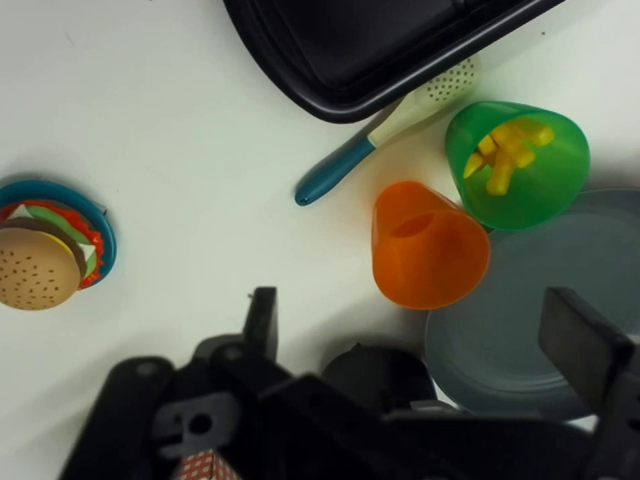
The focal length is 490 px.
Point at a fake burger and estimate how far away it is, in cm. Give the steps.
Position in the image: (27, 267)
Endpoints: (41, 199), (41, 309)
Size in the image = 309 - 199 = 110 px
Physical size ≈ 7.9 cm
Distance from the camera = focal length * physical size / size in the image = 490 * 7.9 / 110 = 35.2 cm
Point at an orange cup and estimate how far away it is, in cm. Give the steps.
Position in the image: (430, 261)
Endpoints: (431, 189), (431, 309)
Size in the image = 309 - 189 = 120 px
Physical size ≈ 8.5 cm
Distance from the camera = focal length * physical size / size in the image = 490 * 8.5 / 120 = 34.7 cm
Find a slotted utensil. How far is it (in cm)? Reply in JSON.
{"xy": [338, 170], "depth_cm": 36.2}
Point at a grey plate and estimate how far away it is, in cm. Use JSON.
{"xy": [605, 261], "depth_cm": 42.6}
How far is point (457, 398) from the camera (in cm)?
46.4
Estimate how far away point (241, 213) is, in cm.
38.8
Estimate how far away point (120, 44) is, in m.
0.32
